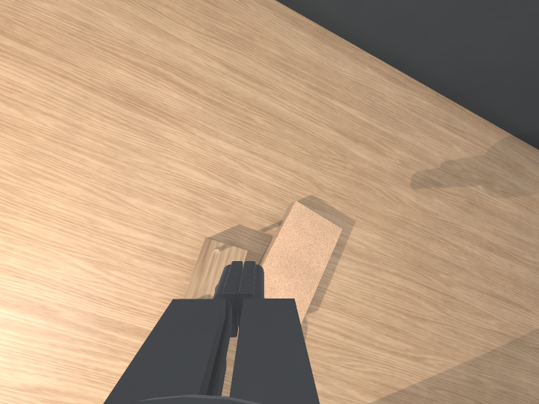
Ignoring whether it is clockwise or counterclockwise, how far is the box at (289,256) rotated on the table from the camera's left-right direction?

61°

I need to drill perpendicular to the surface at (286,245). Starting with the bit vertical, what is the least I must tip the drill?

0°

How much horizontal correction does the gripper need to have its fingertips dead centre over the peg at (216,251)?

0.02 m

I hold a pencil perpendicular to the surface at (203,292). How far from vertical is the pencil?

0°

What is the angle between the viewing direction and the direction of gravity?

18°

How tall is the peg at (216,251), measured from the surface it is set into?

0.05 m

